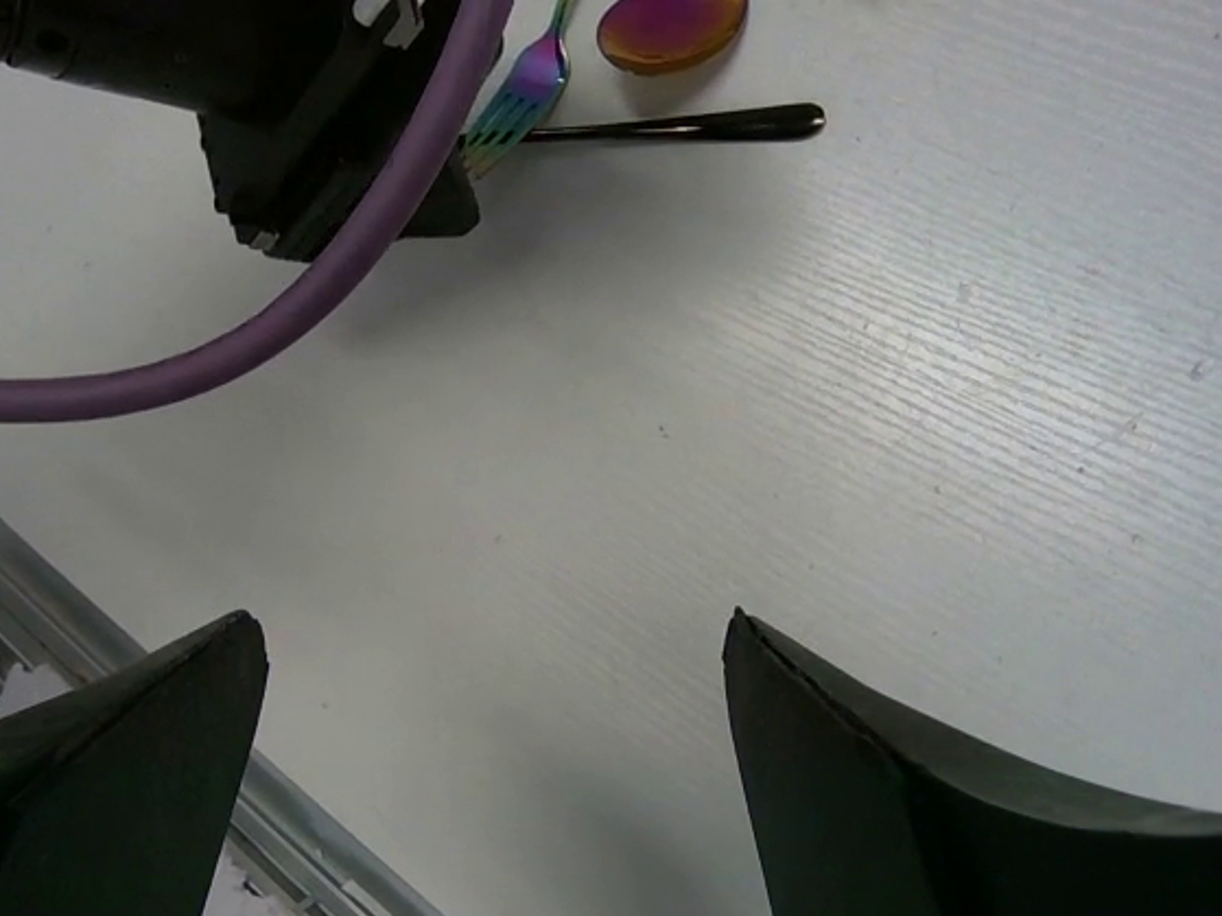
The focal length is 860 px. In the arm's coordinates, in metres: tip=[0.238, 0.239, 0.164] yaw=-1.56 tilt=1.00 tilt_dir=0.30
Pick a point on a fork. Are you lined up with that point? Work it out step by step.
Fork: at (536, 81)
Spot straight below the gripper: (692, 612)
Gap right in the picture ≈ -0.054 m
Gap up in the picture ≈ 0.192 m
Picture right, in the arm's axes = (cos(yaw), sin(yaw)) = (cos(-1.56), sin(-1.56)) = (0.011, -1.000)
Picture up, in the arm's axes = (-sin(yaw), cos(yaw)) = (1.000, 0.011)
Move = gap right × picture right + gap up × picture up = -0.054 × (0.011, -1.000) + 0.192 × (1.000, 0.011) = (0.191, 0.056) m
Target = tip + move = (0.238, 0.239) + (0.191, 0.056) = (0.429, 0.295) m
Length of the move = √(0.191² + 0.056²) = 0.199 m
Lined up (within 0.02 m)? 0.199 ≥ 0.02, so no
